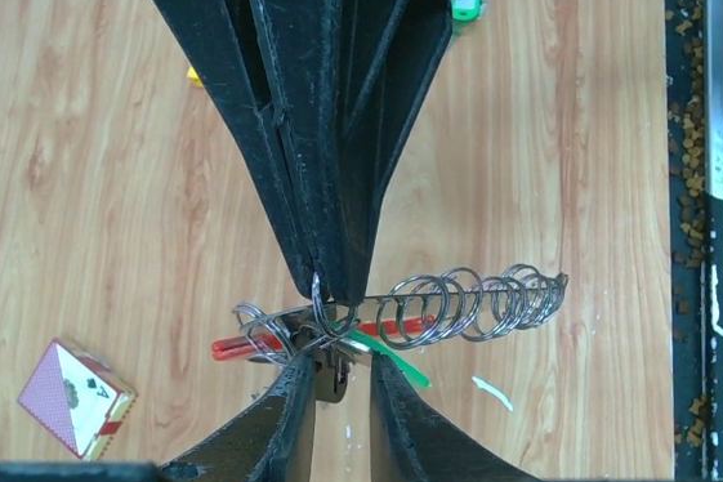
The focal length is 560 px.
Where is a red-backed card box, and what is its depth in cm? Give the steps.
Pixel: (77, 397)
Edge pixels: (52, 432), (102, 362)
Size in pixels = sqrt((102 - 52)^2 + (432 - 362)^2) = 86 px
Real size ≈ 6.9 cm
Distance = focal length * real size / size in pixels = 560 * 6.9 / 86 = 44.9 cm
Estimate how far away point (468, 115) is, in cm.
42.4
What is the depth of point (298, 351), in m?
0.146
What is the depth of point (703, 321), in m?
0.361
